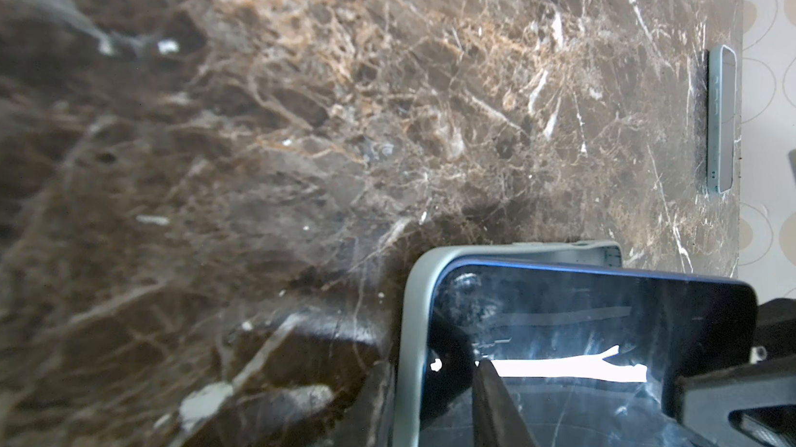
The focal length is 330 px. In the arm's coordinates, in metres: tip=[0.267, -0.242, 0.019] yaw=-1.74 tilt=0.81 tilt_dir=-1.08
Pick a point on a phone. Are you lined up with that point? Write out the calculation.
Phone: pixel (723, 62)
Where the gripper would land if lowered straight down: (428, 383)
Offset right in the picture ≈ 0.394 m
Offset up in the picture ≈ 0.181 m
Picture right, in the arm's axes = (cos(yaw), sin(yaw)) = (cos(-1.74), sin(-1.74)) = (-0.168, -0.986)
Picture up, in the arm's axes = (-sin(yaw), cos(yaw)) = (0.986, -0.168)
Move = offset right * picture right + offset up * picture up = 0.394 * (-0.168, -0.986) + 0.181 * (0.986, -0.168) = (0.112, -0.419) m
New position = tip + move = (0.267, -0.242) + (0.112, -0.419) = (0.379, -0.661) m
Length of the move = sqrt(0.112^2 + (-0.419)^2) = 0.434 m
Lined up (within 0.02 m)? 0.434 >= 0.02, so no
